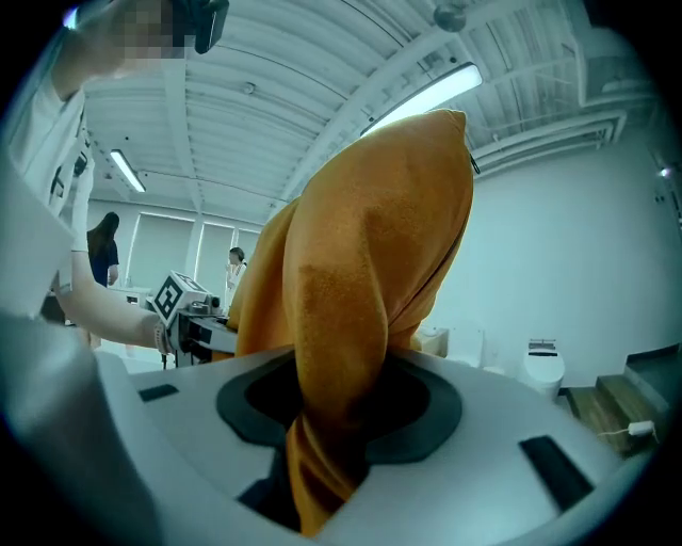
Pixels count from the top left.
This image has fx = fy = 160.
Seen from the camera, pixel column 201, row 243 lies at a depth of 316.6 centimeters.
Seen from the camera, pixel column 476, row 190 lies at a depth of 158.0 centimeters.
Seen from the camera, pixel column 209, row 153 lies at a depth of 163.3 centimeters.
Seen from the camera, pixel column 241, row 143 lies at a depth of 160.5 centimeters.
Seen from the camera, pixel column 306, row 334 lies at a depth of 7.4 centimeters.
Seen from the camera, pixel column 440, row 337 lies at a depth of 154.8 centimeters.
